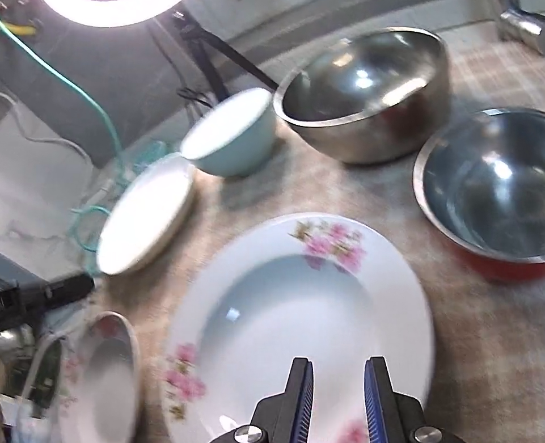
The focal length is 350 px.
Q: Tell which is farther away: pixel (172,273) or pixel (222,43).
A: Pixel (222,43).
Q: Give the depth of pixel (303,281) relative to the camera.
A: 24.4 cm.
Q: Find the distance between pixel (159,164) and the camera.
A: 47.8 cm.
